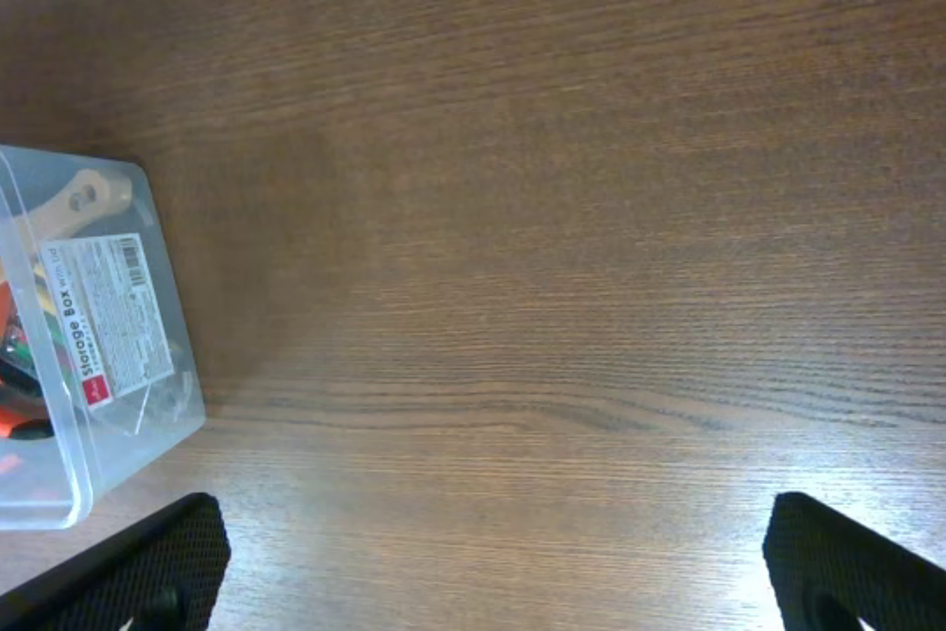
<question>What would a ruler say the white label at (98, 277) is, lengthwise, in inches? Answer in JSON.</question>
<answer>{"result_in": 3.1}</answer>
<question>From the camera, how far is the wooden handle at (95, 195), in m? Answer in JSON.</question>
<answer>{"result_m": 0.289}</answer>
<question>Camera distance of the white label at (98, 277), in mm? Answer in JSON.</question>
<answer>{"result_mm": 281}</answer>
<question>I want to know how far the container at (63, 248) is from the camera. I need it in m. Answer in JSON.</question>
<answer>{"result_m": 0.264}</answer>
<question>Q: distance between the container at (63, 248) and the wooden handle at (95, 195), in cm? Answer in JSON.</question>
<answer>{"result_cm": 3.9}</answer>
